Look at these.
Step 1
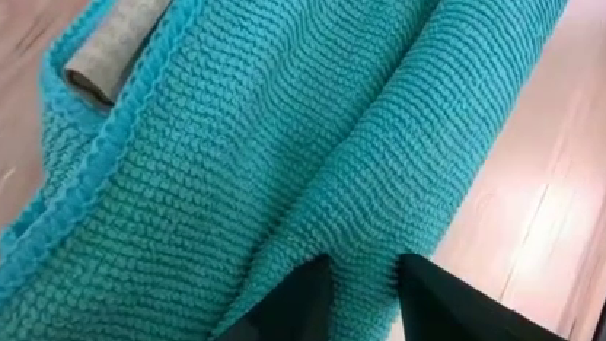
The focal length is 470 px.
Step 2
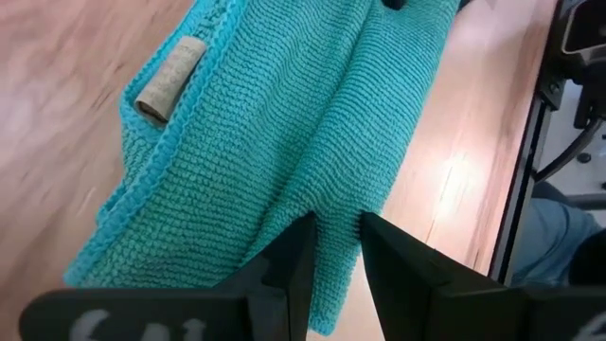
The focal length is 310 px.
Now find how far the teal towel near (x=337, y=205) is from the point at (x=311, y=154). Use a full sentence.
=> The segment joining the point at (x=311, y=154) and the teal towel near (x=337, y=205) has a length of 2 centimeters.
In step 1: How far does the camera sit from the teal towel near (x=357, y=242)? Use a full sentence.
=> The teal towel near (x=357, y=242) is at a depth of 11 centimeters.
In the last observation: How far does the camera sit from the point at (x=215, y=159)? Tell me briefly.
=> The point at (x=215, y=159) is at a depth of 10 centimeters.
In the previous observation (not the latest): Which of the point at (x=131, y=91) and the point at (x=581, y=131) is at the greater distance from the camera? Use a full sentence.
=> Of the pair the point at (x=131, y=91) and the point at (x=581, y=131), the one farther out is the point at (x=581, y=131).
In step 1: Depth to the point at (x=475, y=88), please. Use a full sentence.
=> The point at (x=475, y=88) lies at roughly 12 centimeters from the camera.
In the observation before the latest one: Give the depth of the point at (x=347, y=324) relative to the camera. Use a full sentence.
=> The estimated depth of the point at (x=347, y=324) from the camera is 10 centimeters.
